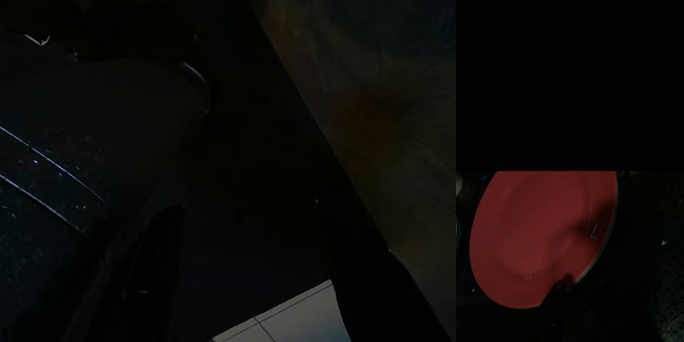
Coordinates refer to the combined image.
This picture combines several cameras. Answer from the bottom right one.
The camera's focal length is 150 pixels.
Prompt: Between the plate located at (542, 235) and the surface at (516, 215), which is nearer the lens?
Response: the plate located at (542, 235)

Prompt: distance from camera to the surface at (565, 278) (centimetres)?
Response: 12.3 centimetres

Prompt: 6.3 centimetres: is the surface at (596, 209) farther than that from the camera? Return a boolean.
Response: true

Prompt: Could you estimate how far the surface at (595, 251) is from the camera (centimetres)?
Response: 11.2 centimetres

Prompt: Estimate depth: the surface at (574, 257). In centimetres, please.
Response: 12.8 centimetres

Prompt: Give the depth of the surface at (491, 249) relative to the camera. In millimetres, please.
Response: 209 millimetres

